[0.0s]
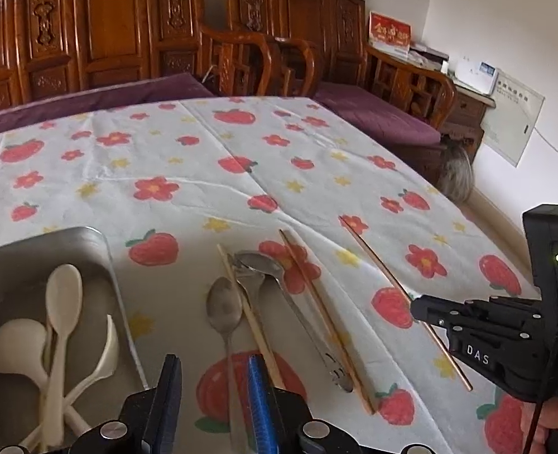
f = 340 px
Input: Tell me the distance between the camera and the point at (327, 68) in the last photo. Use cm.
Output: 147.4
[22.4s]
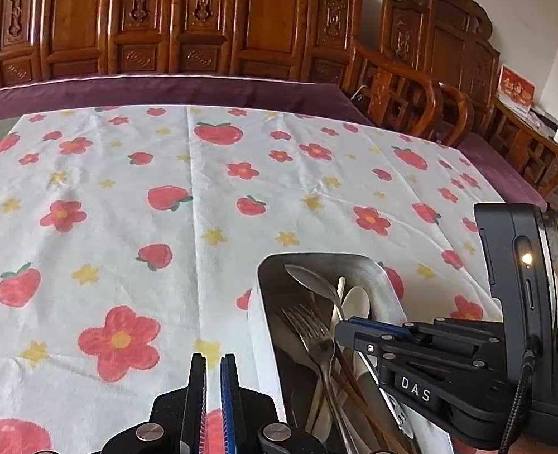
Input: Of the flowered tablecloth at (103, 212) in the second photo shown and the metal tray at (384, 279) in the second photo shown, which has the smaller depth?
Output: metal tray
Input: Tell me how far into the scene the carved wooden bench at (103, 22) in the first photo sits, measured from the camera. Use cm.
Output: 96.4
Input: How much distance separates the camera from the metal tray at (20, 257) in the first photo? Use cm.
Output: 22.0
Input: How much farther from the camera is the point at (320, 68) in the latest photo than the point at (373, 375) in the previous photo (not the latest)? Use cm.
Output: 98.4
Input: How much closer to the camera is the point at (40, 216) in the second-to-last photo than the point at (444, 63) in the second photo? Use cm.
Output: 99.3
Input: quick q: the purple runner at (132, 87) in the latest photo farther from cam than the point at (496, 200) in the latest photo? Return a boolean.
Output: true
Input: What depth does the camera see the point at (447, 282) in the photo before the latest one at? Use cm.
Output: 36.4
